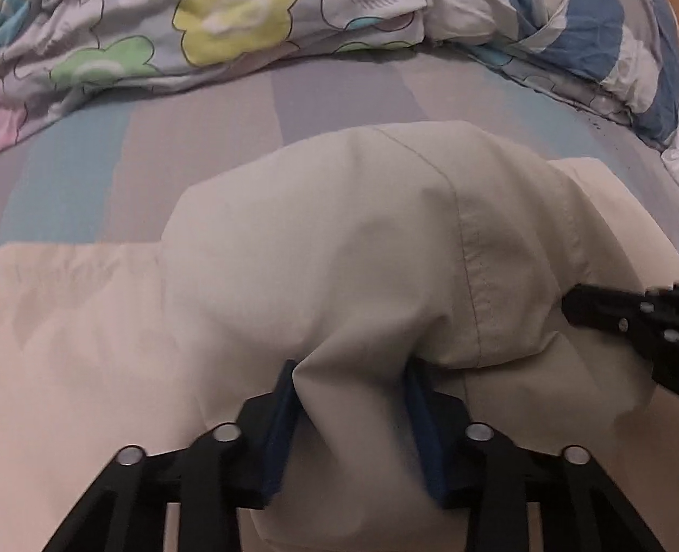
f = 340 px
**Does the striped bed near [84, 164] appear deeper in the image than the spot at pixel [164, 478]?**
yes

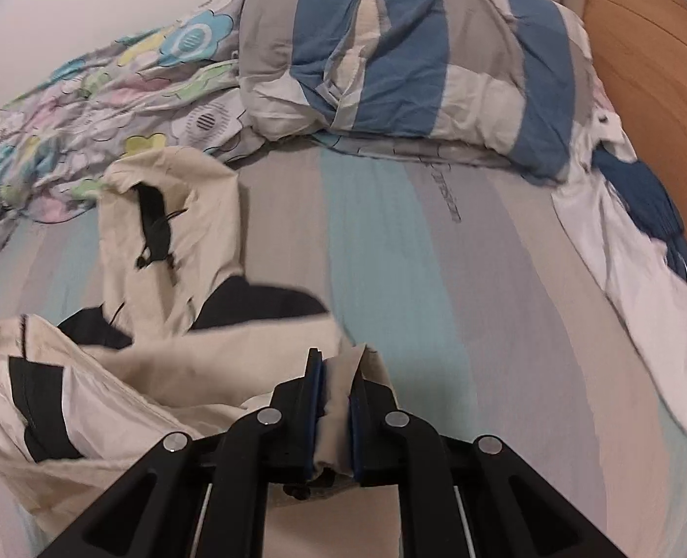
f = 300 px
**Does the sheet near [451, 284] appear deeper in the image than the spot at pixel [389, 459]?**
yes

